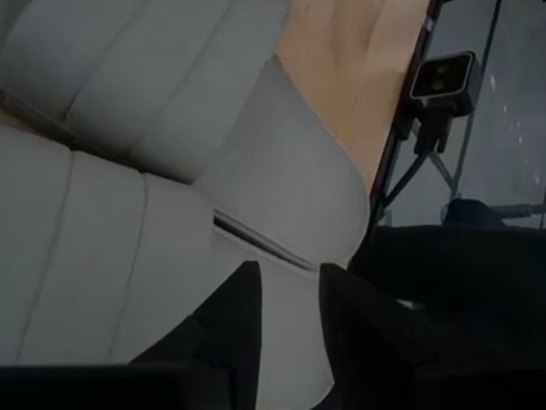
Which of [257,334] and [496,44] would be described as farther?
[496,44]

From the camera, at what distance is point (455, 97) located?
330mm

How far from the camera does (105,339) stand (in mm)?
120

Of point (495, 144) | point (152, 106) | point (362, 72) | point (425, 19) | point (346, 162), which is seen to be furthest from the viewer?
point (495, 144)

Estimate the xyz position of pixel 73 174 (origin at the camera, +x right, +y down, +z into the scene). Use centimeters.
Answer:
(-5.9, -0.9, 12.1)

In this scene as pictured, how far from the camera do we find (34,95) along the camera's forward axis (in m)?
0.13

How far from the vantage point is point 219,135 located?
14.7 cm

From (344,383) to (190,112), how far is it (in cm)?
9.8

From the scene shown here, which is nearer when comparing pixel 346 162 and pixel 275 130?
pixel 275 130

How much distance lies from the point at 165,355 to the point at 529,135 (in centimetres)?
358.5

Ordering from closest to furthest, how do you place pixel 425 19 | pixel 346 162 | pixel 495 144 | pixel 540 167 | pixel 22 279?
pixel 22 279 < pixel 346 162 < pixel 425 19 < pixel 495 144 < pixel 540 167

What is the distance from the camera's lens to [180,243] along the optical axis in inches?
5.33

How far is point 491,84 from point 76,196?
298.4 centimetres

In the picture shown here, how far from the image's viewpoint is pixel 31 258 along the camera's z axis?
0.362 ft

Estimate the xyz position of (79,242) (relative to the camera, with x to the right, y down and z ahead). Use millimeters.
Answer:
(-56, 11, 118)

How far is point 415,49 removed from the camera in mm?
386

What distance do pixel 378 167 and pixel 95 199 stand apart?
0.841 ft

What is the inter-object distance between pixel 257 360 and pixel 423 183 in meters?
2.23

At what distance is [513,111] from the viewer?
113.75 inches

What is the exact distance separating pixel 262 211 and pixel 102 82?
10.7 cm

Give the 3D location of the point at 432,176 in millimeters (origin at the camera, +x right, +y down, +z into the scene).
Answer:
(842, -149, 2253)

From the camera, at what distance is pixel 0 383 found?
0.03 meters

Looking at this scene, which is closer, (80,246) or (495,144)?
(80,246)
